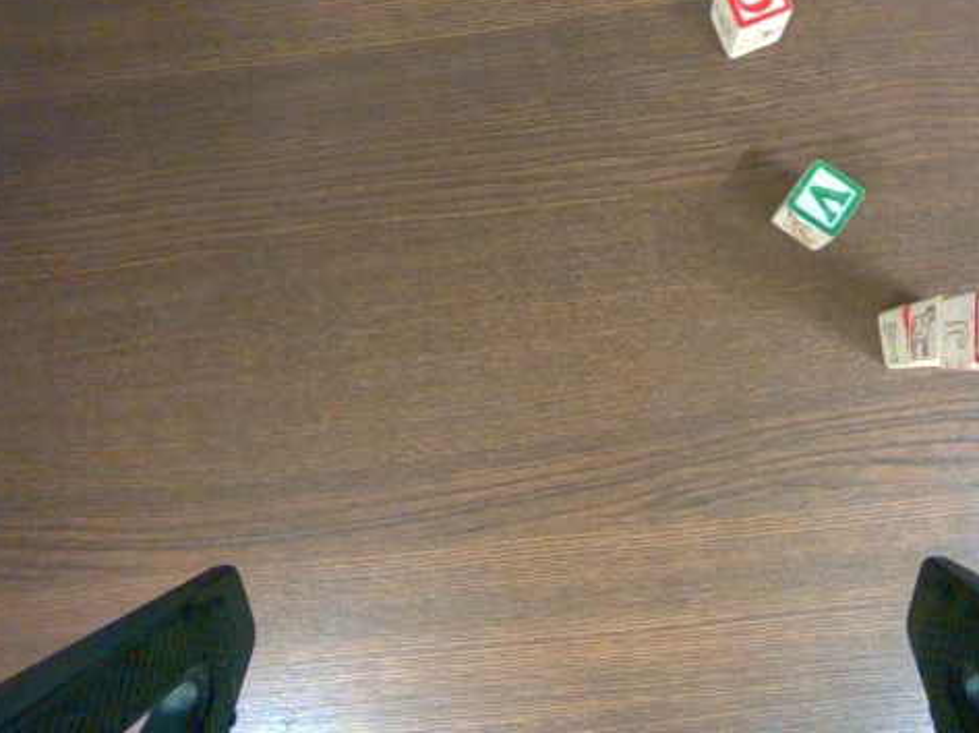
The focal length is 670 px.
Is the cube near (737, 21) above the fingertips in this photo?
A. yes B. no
A
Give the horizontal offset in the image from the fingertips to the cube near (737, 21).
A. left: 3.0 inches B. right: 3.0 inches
B
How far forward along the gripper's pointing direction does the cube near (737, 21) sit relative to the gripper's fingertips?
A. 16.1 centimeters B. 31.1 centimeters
B
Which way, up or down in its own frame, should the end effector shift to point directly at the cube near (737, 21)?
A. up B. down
A
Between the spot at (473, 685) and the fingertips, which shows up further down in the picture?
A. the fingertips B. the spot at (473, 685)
B
